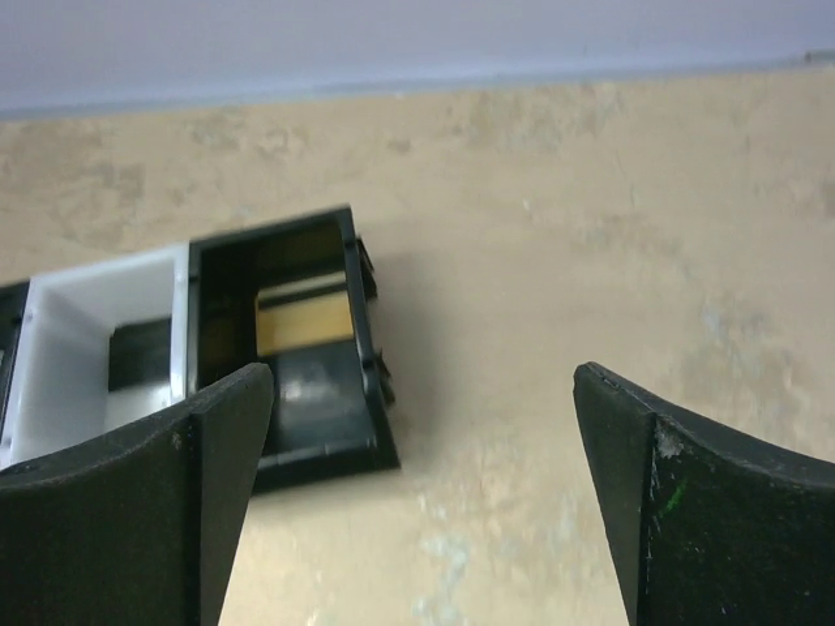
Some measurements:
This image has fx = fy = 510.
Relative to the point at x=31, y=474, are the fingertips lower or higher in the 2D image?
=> Higher
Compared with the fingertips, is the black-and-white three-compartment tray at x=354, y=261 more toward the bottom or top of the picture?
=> Top
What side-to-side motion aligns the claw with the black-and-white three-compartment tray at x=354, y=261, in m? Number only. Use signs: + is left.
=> 0.048
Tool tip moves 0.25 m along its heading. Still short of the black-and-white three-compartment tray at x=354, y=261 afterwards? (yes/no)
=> No
